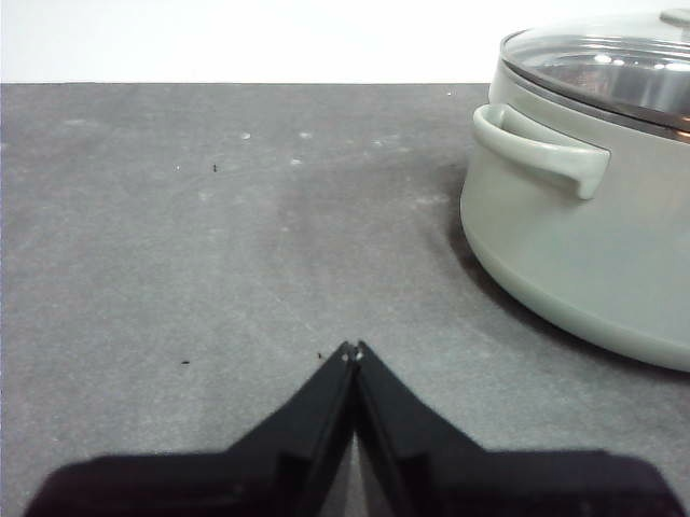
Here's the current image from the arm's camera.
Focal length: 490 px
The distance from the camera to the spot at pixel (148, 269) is 0.33 m.
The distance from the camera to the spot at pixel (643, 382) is 0.27 m.
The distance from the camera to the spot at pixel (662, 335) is 0.25 m.
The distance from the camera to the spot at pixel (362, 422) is 0.11 m.
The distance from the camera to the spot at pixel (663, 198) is 0.22 m.
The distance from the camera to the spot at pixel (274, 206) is 0.42 m.
